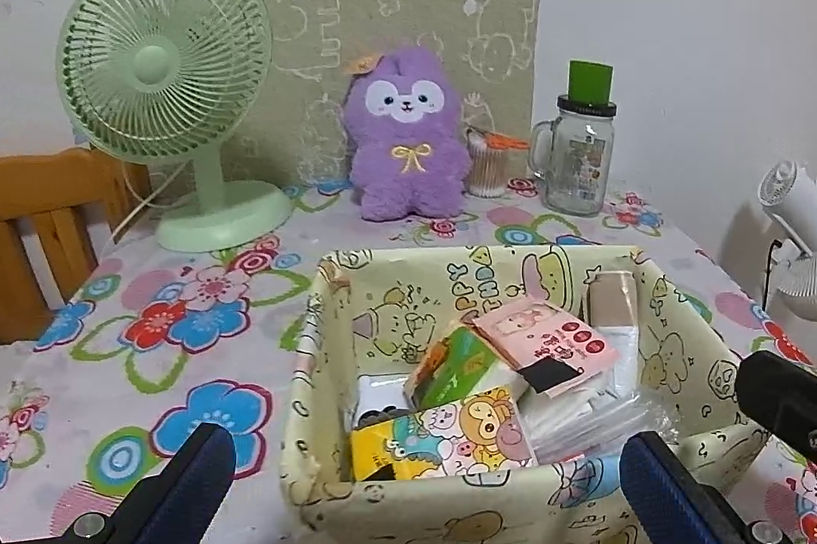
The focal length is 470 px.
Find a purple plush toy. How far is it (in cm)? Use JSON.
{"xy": [401, 110], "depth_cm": 48.8}
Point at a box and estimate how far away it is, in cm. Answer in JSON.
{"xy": [401, 535], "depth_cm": 13.4}
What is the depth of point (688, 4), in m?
0.52
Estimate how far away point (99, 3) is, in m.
0.27
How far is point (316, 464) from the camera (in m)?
0.14
